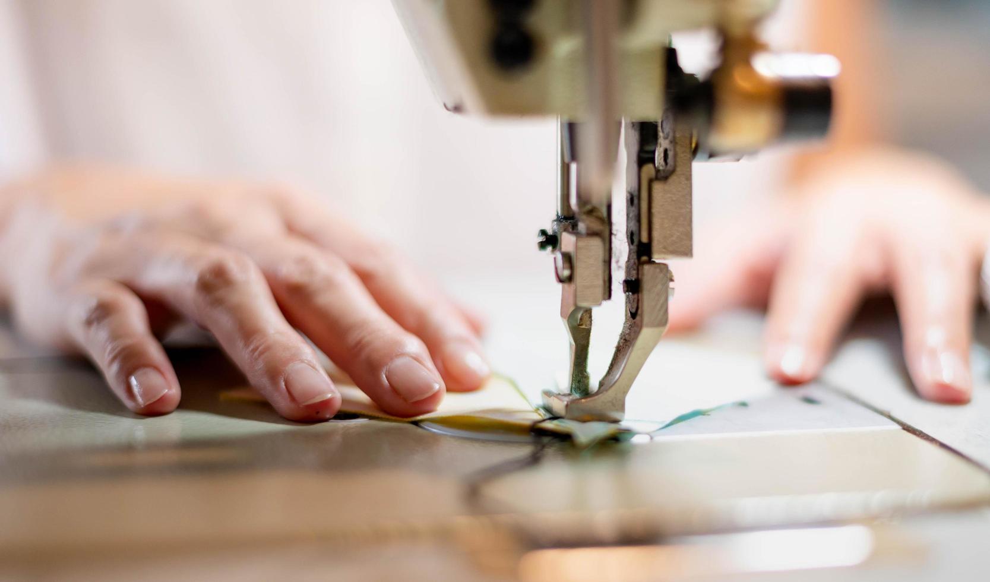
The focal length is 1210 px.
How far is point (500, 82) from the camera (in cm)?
20.8
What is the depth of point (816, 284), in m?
0.31
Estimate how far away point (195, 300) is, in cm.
26.2
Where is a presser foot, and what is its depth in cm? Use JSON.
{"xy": [624, 356], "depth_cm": 22.8}
